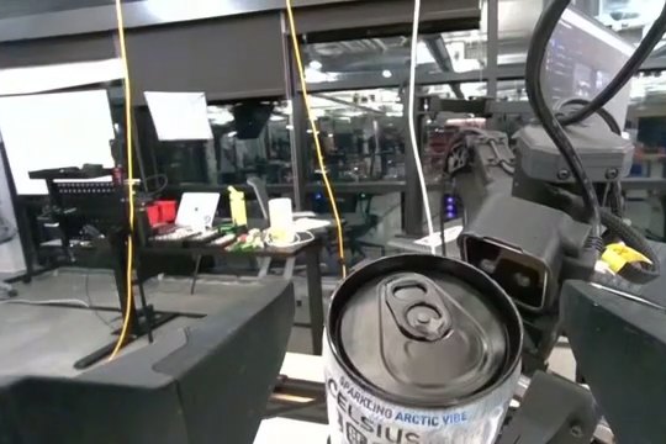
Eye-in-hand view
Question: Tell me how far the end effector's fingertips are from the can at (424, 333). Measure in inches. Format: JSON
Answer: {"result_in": 0.4}

